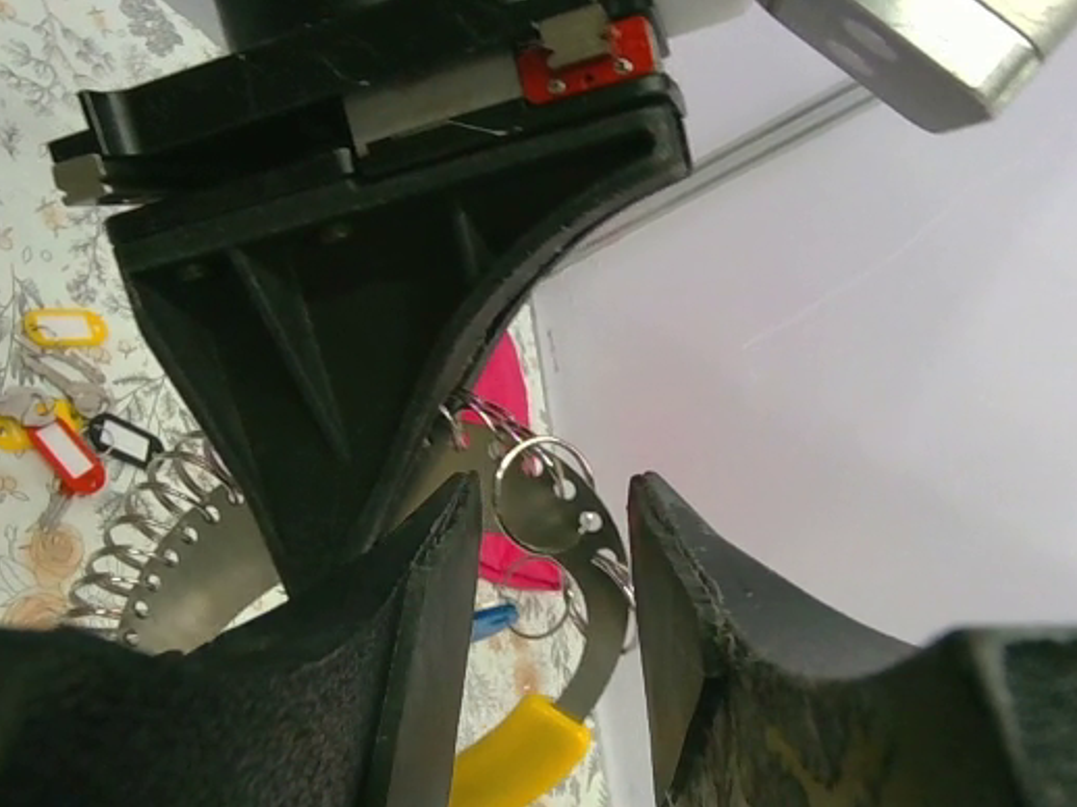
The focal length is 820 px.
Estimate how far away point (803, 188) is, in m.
0.910
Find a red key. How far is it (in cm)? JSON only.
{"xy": [61, 446], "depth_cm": 41.5}
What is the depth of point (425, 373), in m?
0.144
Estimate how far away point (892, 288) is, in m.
0.811
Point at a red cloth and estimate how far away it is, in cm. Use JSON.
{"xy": [500, 383], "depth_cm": 81.2}
